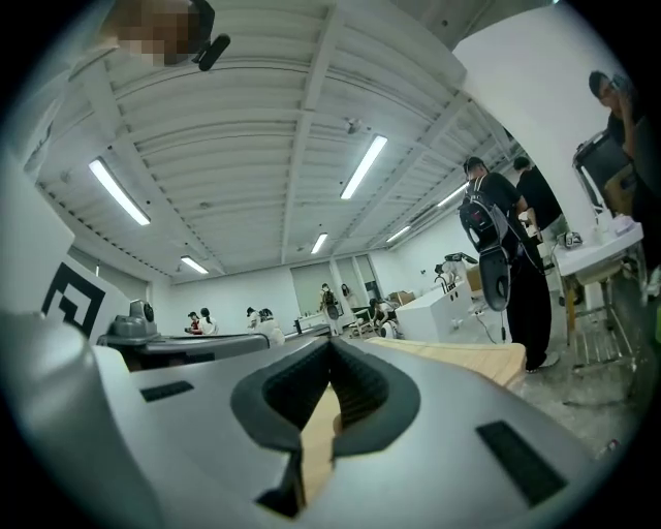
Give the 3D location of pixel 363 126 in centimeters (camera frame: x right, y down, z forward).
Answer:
(42.0, -167.1, 153.7)

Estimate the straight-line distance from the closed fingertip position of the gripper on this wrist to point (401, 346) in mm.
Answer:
670

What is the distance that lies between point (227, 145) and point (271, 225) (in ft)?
6.325

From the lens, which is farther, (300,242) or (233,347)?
(300,242)

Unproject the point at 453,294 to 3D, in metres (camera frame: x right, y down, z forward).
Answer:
(2.060, 0.532, 2.146)

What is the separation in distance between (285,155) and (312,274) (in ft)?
11.844

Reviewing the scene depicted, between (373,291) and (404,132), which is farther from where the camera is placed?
(373,291)

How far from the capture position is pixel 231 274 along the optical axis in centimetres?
417.8

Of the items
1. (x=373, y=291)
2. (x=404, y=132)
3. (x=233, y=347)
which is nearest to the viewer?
(x=233, y=347)

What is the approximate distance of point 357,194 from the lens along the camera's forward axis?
302.0 cm

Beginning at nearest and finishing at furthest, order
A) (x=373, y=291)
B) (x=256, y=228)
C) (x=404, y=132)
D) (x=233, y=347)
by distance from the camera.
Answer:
(x=233, y=347), (x=404, y=132), (x=256, y=228), (x=373, y=291)

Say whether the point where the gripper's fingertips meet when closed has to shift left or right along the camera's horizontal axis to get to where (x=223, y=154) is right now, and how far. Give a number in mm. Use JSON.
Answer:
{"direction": "left", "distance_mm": 1216}

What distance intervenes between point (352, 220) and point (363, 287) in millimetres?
2184

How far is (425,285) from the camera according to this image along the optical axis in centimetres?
446.1

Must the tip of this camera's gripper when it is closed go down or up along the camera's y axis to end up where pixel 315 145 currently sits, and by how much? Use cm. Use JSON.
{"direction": "up", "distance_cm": 155.4}

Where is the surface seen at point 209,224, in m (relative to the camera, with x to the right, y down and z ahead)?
(-2.196, -0.699, 2.420)

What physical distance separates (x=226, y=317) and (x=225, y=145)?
4130 millimetres

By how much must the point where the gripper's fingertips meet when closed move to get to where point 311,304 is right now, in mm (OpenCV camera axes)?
(-515, 1192, 4463)

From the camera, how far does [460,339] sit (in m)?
1.557

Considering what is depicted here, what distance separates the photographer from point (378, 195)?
3097mm

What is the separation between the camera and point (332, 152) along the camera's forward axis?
6.206ft

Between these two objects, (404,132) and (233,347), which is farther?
(404,132)

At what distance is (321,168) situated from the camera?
2.140 metres

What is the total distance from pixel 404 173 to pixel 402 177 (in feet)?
0.307

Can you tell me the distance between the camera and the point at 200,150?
1.214 m

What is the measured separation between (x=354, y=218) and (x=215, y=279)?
4342 millimetres

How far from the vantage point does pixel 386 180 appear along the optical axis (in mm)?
2779
